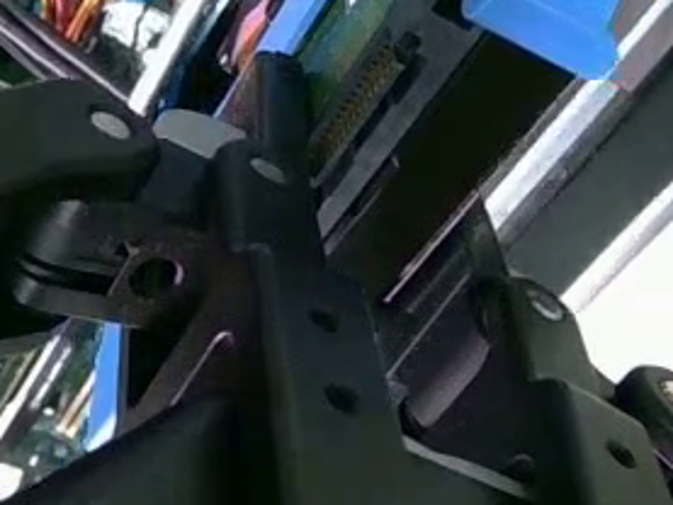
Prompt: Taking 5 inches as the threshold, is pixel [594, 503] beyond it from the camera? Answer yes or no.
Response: No.

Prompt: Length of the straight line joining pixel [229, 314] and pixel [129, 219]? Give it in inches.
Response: Roughly 0.8 inches.

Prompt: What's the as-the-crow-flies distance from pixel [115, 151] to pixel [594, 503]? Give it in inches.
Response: Roughly 2.4 inches.

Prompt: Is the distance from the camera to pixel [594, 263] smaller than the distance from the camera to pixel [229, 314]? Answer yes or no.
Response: No.

